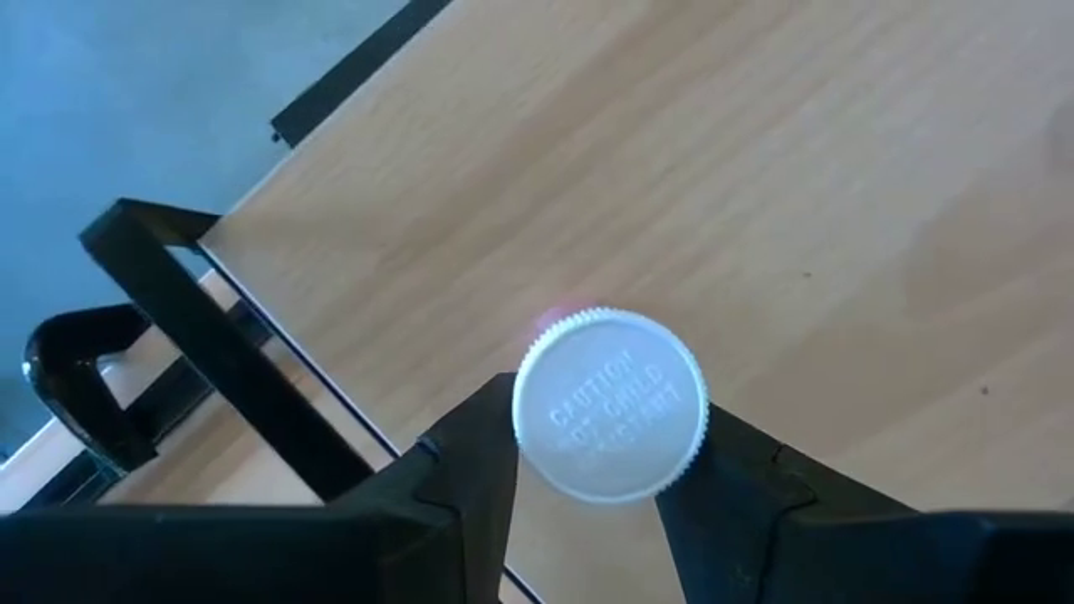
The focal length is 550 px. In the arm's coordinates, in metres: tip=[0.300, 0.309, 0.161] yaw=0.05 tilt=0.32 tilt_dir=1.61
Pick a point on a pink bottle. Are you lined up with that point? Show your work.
Pink bottle: pixel (608, 405)
Spot straight below the gripper: (590, 401)
Error right in the image ~ -0.001 m
Error up in the image ~ 0.007 m
Image right, in the arm's axes = (cos(yaw), sin(yaw)) = (cos(0.05), sin(0.05)) = (0.999, 0.050)
Image up, in the arm's axes = (-sin(yaw), cos(yaw)) = (-0.050, 0.999)
Move = error right * image right + error up * image up = -0.001 * (0.999, 0.050) + 0.007 * (-0.050, 0.999) = (-0.001, 0.007) m
Target = tip + move = (0.300, 0.309) + (-0.001, 0.007) = (0.299, 0.316) m
Length of the move = sqrt((-0.001)**2 + 0.007**2) = 0.007 m
Lined up (within 0.02 m)? 0.007 < 0.02, so yes
